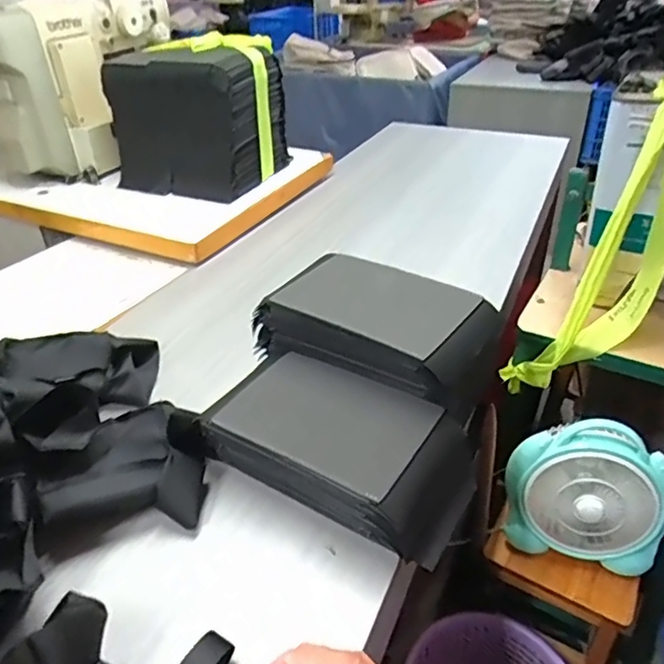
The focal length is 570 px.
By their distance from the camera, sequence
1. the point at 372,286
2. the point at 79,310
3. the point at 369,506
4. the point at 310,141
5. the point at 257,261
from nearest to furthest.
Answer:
the point at 369,506 → the point at 372,286 → the point at 79,310 → the point at 257,261 → the point at 310,141

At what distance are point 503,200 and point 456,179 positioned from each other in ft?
0.437

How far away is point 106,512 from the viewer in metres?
0.602

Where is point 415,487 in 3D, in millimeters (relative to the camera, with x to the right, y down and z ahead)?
(84, 156, 572)

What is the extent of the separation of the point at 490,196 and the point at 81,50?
38.09 inches

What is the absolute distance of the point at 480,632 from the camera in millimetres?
970

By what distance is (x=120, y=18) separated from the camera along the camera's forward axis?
1379mm

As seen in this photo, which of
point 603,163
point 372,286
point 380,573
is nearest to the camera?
point 380,573

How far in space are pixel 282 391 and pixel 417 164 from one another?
93.7cm

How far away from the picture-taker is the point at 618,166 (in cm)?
81.2

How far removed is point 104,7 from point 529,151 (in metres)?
1.089

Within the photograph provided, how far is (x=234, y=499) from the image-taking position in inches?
25.64

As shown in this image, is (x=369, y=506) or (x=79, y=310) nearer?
(x=369, y=506)

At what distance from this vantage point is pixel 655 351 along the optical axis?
2.680 ft

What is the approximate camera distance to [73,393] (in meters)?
0.633

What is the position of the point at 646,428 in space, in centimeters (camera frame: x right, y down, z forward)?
(76.2, 23.4, 137.7)

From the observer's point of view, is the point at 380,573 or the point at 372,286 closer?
the point at 380,573

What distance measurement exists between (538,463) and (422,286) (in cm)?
33.7

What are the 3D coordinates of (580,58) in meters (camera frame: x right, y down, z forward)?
(0.999, -1.100, 2.288)

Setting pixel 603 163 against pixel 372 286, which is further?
pixel 603 163

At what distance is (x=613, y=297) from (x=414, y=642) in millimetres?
679

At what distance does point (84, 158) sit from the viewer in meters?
1.336

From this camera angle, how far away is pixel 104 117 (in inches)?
51.29
